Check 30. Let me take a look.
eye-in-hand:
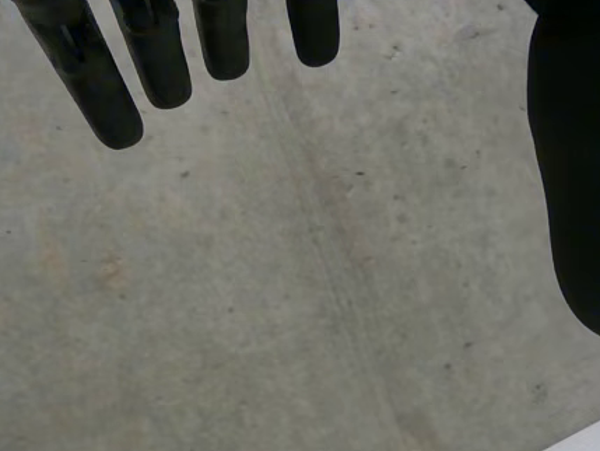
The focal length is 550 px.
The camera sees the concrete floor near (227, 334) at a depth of 25.4 inches.
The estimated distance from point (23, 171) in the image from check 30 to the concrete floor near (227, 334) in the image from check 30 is 11.5 inches.
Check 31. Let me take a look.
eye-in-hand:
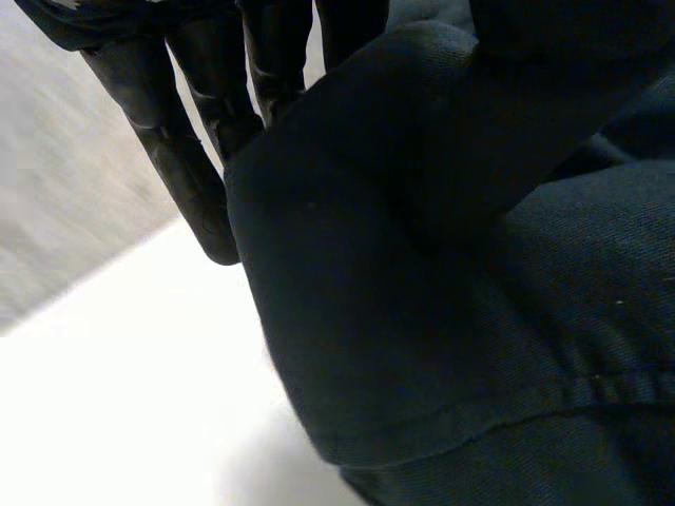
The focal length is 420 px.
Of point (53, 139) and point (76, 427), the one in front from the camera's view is point (76, 427).
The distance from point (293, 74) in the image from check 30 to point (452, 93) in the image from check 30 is 8.8 inches.
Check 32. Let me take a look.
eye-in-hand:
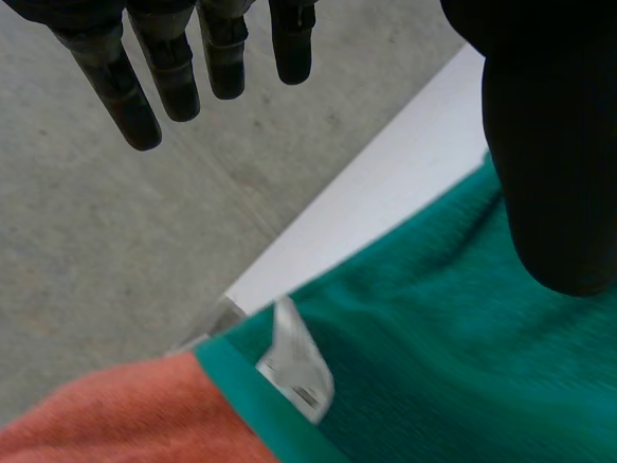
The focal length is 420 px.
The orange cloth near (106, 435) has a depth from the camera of 8.0 inches.
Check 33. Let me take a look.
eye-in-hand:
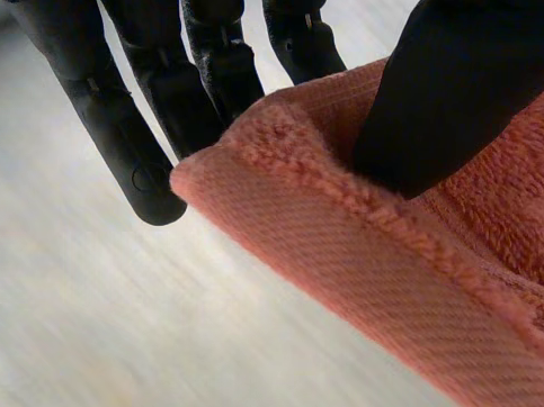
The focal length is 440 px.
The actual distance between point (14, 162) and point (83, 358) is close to 18.3 inches.
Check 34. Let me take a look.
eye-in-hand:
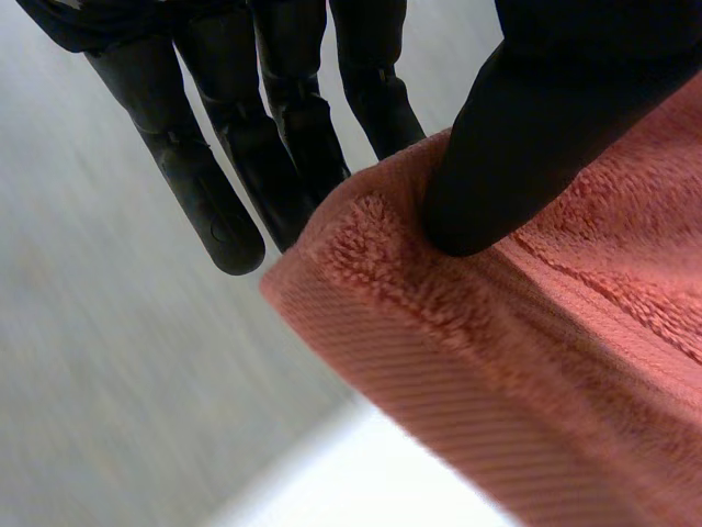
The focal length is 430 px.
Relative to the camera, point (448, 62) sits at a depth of 31.9 inches.
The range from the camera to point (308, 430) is 24.4 inches.
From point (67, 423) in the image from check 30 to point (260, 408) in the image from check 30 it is 8.3 inches.
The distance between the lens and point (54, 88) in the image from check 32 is 20.7 inches.
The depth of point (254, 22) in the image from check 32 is 25.3 inches.
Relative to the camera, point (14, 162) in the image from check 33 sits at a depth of 33.7 inches.
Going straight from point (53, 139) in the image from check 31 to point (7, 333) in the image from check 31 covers 10.1 inches.
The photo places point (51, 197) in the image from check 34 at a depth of 21.3 inches.
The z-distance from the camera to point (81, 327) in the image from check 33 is 24.2 inches.
